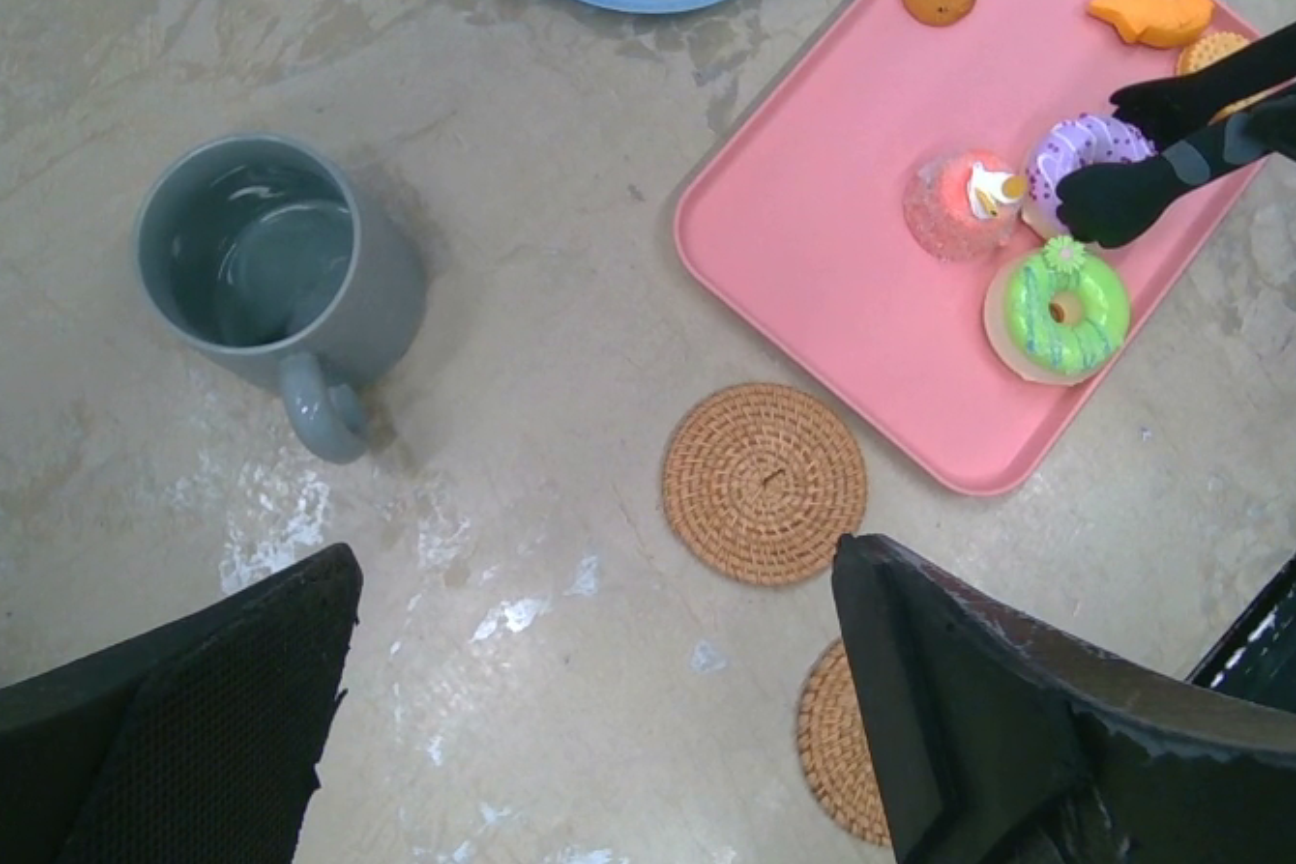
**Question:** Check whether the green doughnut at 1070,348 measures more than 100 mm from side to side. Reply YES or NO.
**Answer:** NO

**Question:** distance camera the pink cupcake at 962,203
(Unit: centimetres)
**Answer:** Its depth is about 40.3 cm.

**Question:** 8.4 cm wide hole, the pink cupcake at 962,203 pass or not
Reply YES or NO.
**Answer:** YES

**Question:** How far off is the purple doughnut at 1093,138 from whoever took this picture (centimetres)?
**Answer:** That's 40.3 cm.

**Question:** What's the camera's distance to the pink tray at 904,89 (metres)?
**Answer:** About 0.438 m.

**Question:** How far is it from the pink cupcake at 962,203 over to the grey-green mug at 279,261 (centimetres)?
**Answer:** Approximately 33.0 cm.

